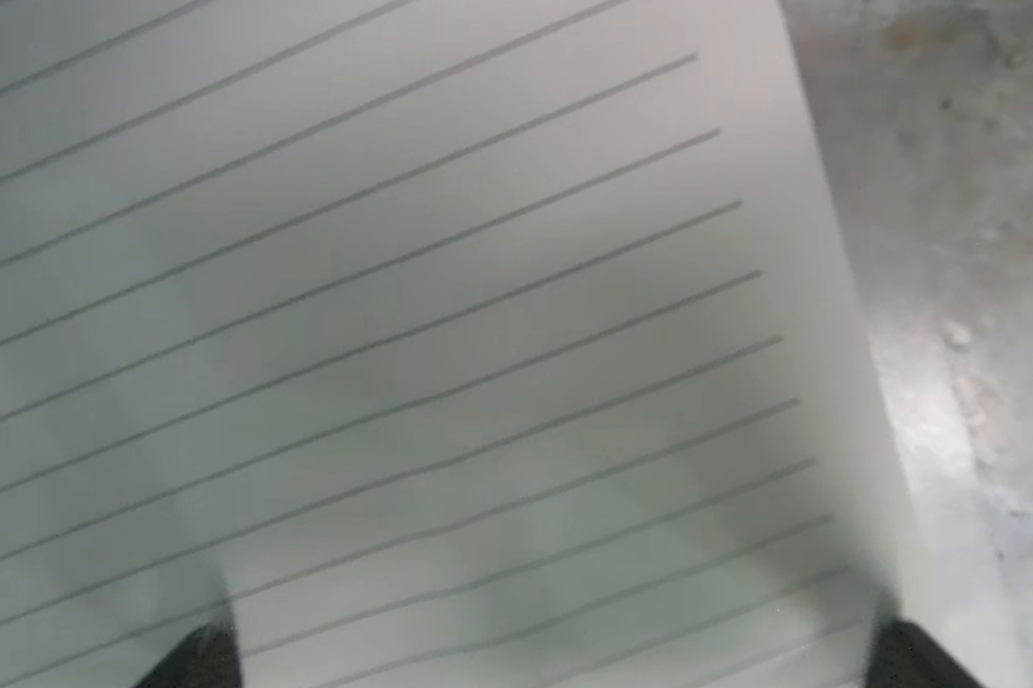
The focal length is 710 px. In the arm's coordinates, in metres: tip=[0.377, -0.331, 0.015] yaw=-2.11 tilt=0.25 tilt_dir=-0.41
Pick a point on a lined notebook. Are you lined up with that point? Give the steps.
Lined notebook: at (197, 216)
Spot straight below the gripper: (556, 600)
Error right in the picture ≈ -0.045 m
Error up in the picture ≈ 0.054 m
Picture right, in the arm's axes = (cos(yaw), sin(yaw)) = (cos(-2.11), sin(-2.11)) = (-0.513, -0.858)
Picture up, in the arm's axes = (-sin(yaw), cos(yaw)) = (0.858, -0.513)
Move = error right × picture right + error up × picture up = -0.045 × (-0.513, -0.858) + 0.054 × (0.858, -0.513) = (0.069, 0.011) m
Goal = tip + move = (0.377, -0.331) + (0.069, 0.011) = (0.446, -0.320) m
Distance to move = √(0.069² + 0.011²) = 0.070 m
Lined up (within 0.02 m)? 0.070 ≥ 0.02, so no
